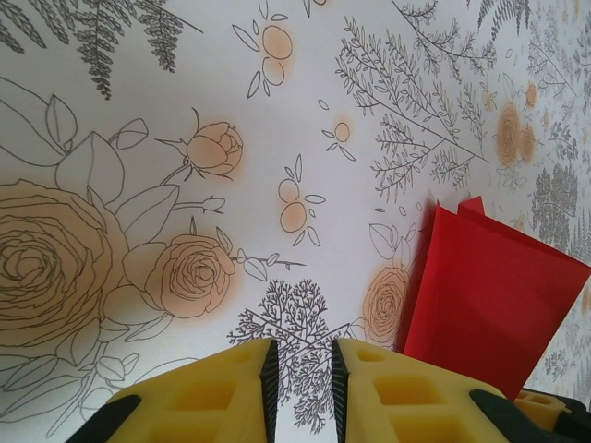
Say whether the paper plane is left of the gripper. Return a boolean.
Answer:
false
Along the approach direction, how far must the gripper still advance to reach the paper plane?
Answer:
about 84 mm
